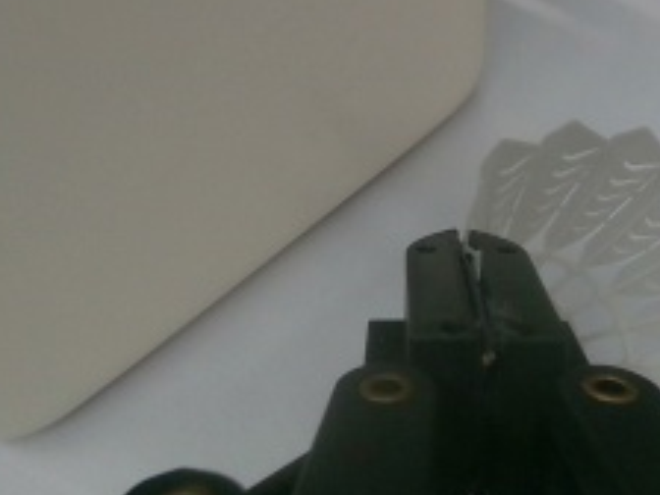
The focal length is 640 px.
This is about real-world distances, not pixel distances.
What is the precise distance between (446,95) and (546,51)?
0.226ft

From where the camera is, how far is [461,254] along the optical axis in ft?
0.379

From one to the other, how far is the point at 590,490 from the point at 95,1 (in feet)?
0.430

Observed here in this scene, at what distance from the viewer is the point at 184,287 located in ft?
0.705

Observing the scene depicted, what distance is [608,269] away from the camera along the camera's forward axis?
16.0cm

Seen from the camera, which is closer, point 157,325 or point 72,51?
point 72,51

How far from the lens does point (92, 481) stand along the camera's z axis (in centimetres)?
21.3

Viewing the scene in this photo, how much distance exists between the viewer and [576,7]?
0.970 feet

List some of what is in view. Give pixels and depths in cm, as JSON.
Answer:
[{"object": "white feathered shuttlecock", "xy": [658, 284], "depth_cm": 15.5}]

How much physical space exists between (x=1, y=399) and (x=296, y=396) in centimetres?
8.7

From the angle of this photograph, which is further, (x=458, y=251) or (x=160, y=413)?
(x=160, y=413)

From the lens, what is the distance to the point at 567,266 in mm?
164

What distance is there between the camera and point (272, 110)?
190 mm

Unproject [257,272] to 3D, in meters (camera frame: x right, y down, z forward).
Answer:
(-0.026, 0.009, 0.246)

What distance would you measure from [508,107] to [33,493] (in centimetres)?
22.6

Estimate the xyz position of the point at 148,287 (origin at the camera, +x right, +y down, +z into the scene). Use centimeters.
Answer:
(-5.5, 1.2, 20.4)

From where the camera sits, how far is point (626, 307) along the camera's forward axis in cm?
15.8

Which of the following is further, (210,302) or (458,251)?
(210,302)
